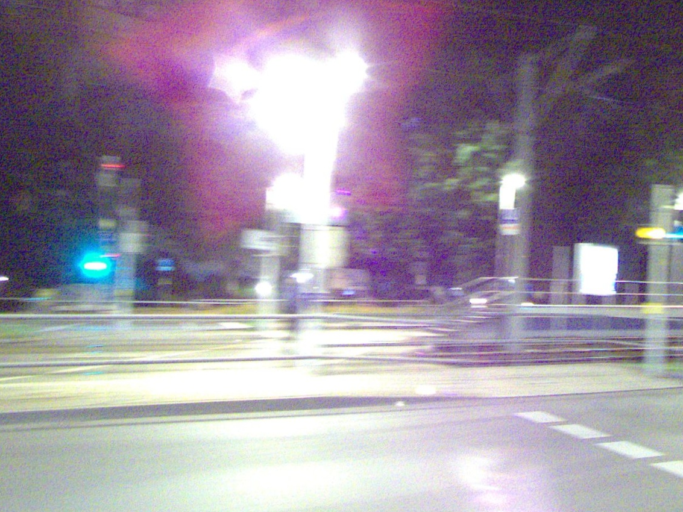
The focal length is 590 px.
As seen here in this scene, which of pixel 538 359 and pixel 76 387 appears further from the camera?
pixel 538 359

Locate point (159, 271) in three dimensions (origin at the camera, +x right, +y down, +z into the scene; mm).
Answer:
(-11904, 1038, 40391)

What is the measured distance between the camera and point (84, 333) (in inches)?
617

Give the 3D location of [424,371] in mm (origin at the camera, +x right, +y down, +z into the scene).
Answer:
(1298, 1731, 9084)

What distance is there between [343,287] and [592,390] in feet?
107

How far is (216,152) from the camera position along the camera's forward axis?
3724cm

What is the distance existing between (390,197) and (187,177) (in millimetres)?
12262

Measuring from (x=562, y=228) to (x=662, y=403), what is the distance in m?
42.3

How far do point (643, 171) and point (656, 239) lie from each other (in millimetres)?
27056

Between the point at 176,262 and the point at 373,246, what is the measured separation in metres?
13.5

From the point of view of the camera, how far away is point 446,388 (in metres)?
7.64

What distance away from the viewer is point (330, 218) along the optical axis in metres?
9.40

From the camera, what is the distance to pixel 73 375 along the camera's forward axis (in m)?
8.62

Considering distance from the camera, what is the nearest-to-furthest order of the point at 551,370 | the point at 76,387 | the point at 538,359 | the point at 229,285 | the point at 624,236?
the point at 76,387 → the point at 551,370 → the point at 538,359 → the point at 624,236 → the point at 229,285

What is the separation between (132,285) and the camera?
4485 cm

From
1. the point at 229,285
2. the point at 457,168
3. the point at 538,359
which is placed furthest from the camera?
the point at 229,285

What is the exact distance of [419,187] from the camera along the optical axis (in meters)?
32.5

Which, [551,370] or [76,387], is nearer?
[76,387]

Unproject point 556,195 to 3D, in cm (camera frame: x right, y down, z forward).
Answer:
(1740, -471, 4698)

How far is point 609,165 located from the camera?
34.9 m

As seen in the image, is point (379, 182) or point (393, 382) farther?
point (379, 182)

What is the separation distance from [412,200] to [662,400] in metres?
32.9

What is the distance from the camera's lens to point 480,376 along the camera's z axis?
8.90 meters
